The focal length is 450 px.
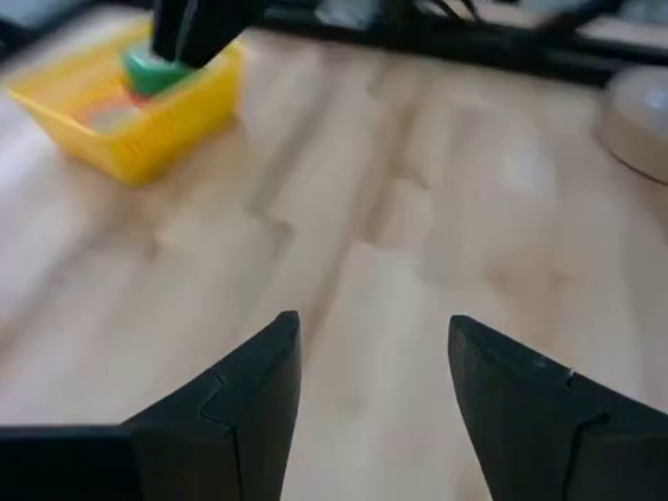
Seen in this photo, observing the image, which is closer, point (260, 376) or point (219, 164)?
point (260, 376)

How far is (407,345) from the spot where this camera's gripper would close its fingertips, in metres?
0.149

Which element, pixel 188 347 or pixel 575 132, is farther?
pixel 575 132

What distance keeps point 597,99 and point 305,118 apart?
29.0 centimetres

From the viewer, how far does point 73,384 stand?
9.21 inches

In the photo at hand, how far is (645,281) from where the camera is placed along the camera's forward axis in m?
0.294

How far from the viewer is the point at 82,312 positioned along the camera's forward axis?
0.865 feet

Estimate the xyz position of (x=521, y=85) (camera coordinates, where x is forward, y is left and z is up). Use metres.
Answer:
(0.455, -0.189, 0.167)

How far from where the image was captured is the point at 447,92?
1.445ft

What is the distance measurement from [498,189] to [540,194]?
0.032m

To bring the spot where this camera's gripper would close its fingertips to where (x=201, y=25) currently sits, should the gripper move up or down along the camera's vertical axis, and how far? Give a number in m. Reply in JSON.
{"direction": "up", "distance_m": 0.115}

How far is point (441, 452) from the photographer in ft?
0.702

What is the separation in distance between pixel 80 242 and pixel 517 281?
0.290m

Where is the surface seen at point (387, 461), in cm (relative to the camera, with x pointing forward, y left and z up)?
(21.1, -2.5, -9.9)

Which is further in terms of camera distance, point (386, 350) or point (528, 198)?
point (528, 198)

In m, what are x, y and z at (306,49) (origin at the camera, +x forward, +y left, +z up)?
(0.490, 0.030, 0.218)

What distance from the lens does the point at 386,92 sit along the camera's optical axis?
1.434ft

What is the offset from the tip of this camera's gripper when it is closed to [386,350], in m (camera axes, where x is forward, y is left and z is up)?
(0.140, -0.019, -0.035)

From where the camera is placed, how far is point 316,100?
425 millimetres

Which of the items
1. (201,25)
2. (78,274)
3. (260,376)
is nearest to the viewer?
(260,376)

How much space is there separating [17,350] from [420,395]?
0.221 meters

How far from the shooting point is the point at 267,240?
1.006ft

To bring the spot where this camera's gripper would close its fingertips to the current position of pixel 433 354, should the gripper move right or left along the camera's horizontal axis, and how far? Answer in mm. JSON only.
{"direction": "right", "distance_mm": 44}

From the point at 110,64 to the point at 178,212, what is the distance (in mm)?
168

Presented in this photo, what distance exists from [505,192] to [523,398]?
0.303 meters

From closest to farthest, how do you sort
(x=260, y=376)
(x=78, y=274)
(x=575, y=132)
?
1. (x=260, y=376)
2. (x=78, y=274)
3. (x=575, y=132)

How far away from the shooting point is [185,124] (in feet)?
1.180
